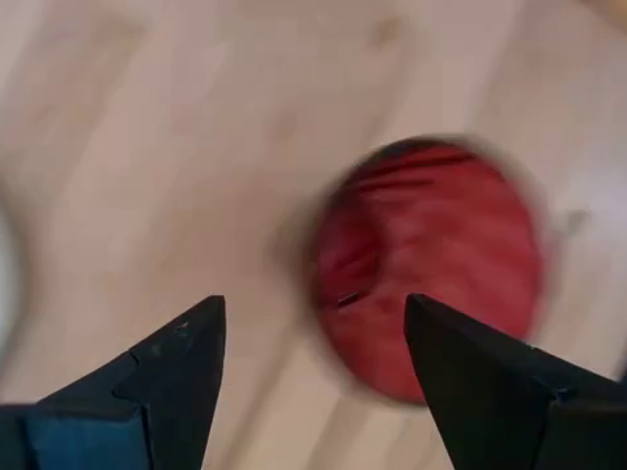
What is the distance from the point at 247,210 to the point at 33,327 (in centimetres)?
13.0

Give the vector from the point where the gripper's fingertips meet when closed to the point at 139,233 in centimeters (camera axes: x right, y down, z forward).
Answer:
(-9.6, -2.1, 11.2)

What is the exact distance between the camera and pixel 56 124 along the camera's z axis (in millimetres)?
207

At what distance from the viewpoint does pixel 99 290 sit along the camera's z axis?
0.219 metres

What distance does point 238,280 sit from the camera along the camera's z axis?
238 millimetres

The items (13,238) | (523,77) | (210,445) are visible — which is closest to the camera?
(13,238)

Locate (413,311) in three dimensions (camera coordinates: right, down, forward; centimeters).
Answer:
(2.3, 1.8, 10.0)

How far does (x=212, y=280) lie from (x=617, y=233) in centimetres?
27.3

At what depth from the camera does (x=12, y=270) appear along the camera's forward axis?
206 mm

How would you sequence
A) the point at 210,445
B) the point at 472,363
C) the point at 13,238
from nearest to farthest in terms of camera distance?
the point at 472,363 → the point at 13,238 → the point at 210,445

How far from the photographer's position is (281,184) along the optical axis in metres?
0.241

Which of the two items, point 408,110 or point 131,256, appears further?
point 408,110

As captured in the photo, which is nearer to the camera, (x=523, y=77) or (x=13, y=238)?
(x=13, y=238)

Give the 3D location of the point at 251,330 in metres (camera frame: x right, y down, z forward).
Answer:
(-0.036, 0.056, 0.242)

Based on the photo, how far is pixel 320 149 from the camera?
245 millimetres

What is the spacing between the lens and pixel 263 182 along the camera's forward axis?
0.780 ft

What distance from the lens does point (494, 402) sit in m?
0.070

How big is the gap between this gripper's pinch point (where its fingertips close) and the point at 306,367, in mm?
155

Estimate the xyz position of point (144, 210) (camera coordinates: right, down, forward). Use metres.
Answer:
(-0.092, -0.013, 0.222)

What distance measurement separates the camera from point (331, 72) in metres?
0.243

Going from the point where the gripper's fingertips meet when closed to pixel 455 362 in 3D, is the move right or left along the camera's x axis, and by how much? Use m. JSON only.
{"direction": "right", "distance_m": 0.025}

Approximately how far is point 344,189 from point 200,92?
0.096 metres

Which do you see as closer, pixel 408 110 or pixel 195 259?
pixel 195 259

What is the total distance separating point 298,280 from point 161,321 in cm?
8.1

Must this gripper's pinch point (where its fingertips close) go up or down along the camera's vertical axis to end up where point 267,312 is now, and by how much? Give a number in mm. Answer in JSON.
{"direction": "down", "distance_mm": 25}

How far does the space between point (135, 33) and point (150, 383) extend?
0.695ft
